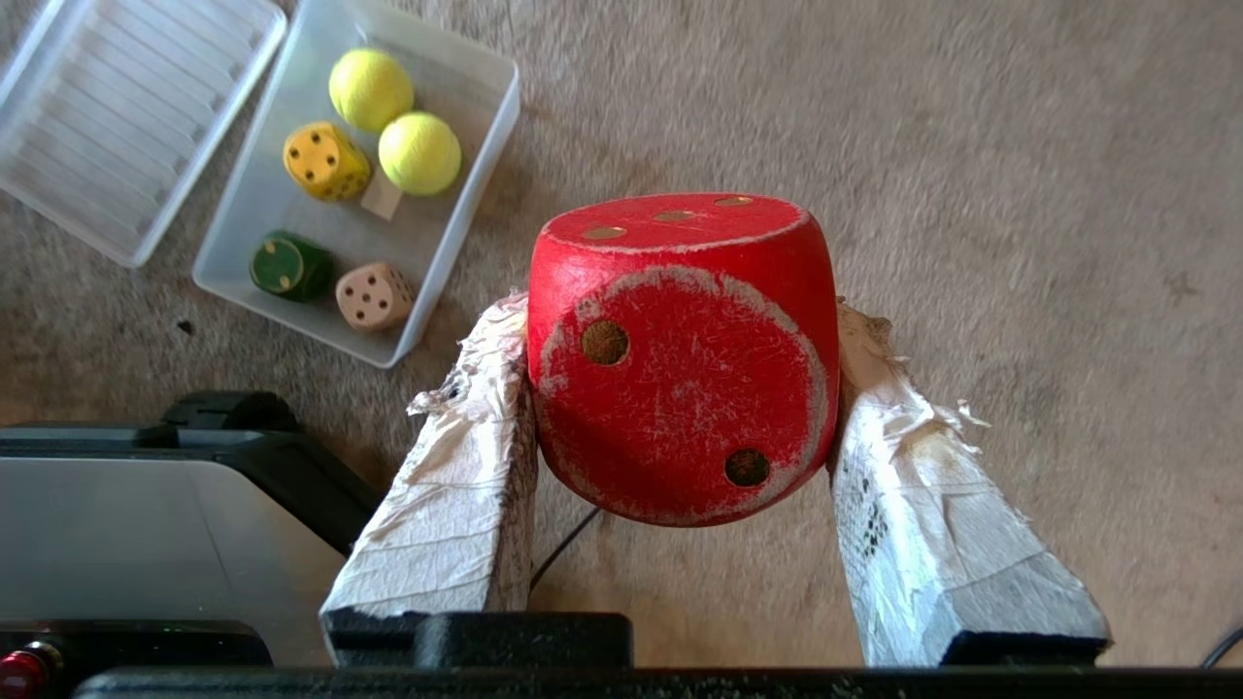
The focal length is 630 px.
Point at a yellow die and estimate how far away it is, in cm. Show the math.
Location: (324, 160)
Edge pixels: (302, 189), (350, 140)
Size in the image = √((350 − 302)² + (189 − 140)²) = 69 px
Real size ≈ 5.8 cm
Distance from the camera = focal length × real size ÷ size in the image = 630 × 5.8 ÷ 69 = 53.0 cm
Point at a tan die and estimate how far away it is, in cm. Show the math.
Location: (373, 294)
Edge pixels: (368, 264), (381, 329)
Size in the image = √((381 − 368)² + (329 − 264)²) = 66 px
Real size ≈ 5.7 cm
Distance from the camera = focal length × real size ÷ size in the image = 630 × 5.7 ÷ 66 = 54.4 cm
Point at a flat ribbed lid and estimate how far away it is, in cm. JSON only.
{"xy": [117, 116], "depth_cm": 57.4}
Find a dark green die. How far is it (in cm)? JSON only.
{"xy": [285, 266], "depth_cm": 53.4}
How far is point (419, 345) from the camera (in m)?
0.594
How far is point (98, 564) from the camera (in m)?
0.349
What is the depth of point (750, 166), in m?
0.578
